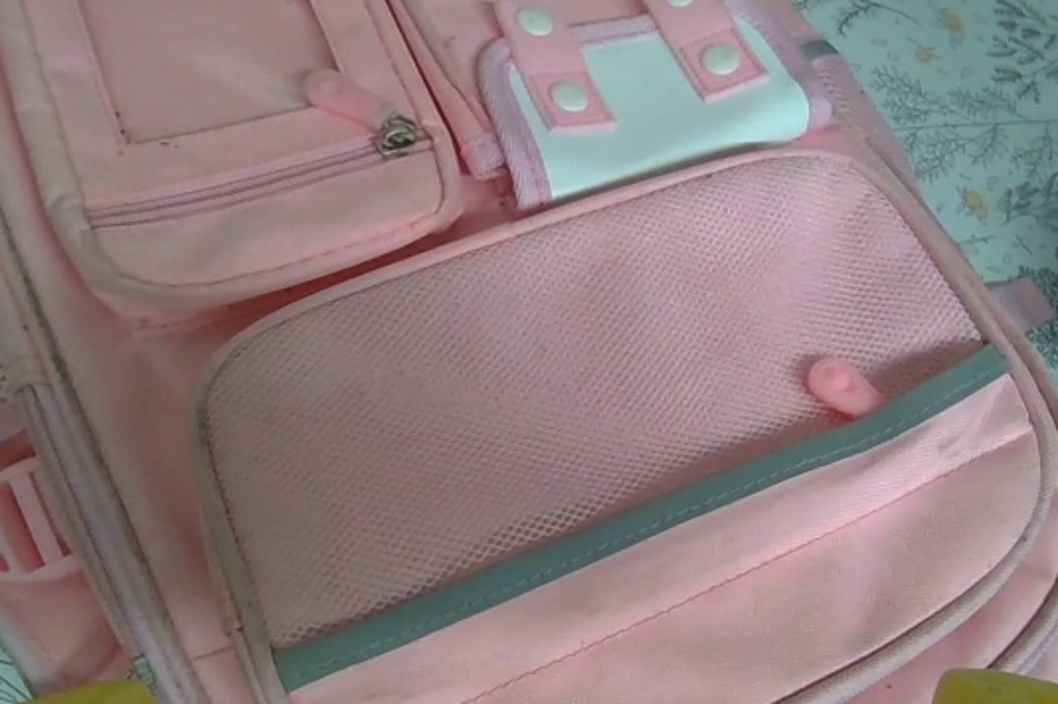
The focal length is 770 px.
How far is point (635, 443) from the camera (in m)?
0.21
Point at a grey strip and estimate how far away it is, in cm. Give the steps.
Location: (485, 590)
Opposite edges: (280, 674), (1005, 364)
Span in the image = sqrt((1005 - 280)^2 + (674 - 364)^2) = 788 px
True span ≈ 21.0 cm
Distance from the camera = focal length * true span / span in the image = 770 * 21.0 / 788 = 20.5 cm
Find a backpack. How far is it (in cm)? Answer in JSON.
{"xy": [463, 368], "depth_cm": 21.2}
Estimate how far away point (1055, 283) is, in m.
0.41
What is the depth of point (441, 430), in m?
0.20
